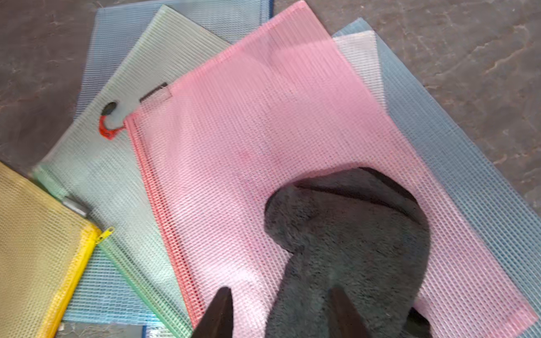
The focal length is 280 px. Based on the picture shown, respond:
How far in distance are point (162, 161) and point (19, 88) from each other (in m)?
0.247

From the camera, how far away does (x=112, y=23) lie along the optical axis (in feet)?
1.200

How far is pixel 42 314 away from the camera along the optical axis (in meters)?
0.286

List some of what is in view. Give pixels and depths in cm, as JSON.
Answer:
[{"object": "pink bag", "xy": [273, 119], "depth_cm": 28.6}, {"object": "dark grey cloth", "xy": [351, 238], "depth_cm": 22.2}]

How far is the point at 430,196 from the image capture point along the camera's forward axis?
0.791ft

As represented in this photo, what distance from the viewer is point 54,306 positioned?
0.284 meters

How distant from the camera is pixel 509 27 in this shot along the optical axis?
0.260 m

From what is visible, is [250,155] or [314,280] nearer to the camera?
[314,280]

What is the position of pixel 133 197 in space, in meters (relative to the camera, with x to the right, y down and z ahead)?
(-0.145, 0.027, 0.302)

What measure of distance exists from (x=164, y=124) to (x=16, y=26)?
1.001 ft

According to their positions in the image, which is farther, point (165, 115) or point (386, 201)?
point (165, 115)

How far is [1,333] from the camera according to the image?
0.982ft

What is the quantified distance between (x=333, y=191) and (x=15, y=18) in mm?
513

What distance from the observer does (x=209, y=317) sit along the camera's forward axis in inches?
3.26

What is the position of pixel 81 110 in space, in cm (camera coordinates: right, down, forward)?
(-23.0, -6.8, 34.3)

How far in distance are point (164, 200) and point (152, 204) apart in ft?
0.044

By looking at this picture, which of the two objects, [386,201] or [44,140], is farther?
[44,140]

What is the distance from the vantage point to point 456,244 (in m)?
0.230
